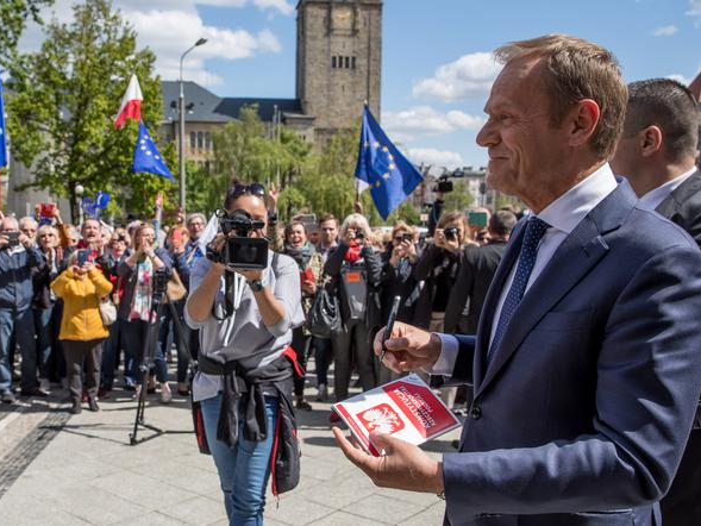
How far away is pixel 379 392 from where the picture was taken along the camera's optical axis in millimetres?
1788

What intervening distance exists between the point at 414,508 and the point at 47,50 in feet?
81.0

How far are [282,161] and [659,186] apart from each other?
58286mm

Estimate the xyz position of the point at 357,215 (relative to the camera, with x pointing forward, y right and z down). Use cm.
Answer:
(823, 9, -56)

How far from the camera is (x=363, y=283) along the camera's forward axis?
791cm

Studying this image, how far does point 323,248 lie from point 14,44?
59.5 feet

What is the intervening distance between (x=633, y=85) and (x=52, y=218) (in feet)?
35.7

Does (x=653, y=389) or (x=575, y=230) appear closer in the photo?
(x=653, y=389)

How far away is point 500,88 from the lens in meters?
1.59

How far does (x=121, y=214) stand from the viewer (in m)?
39.7

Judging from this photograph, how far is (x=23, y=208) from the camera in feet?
130

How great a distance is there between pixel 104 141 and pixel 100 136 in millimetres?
348

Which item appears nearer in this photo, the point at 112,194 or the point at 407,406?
the point at 407,406

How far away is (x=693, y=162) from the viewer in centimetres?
244

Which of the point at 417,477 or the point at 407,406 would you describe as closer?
the point at 417,477

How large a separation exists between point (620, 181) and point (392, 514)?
3547mm

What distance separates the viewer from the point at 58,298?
29.2 ft

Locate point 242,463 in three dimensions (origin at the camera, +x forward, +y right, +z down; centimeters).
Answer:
(329, -51, 95)

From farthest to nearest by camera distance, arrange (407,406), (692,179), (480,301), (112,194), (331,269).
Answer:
(112,194)
(331,269)
(480,301)
(692,179)
(407,406)

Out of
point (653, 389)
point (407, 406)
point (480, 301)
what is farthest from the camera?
point (480, 301)

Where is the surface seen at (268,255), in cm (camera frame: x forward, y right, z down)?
(341, -40, -4)

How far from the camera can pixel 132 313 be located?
28.0 feet

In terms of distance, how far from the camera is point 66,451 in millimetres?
6102
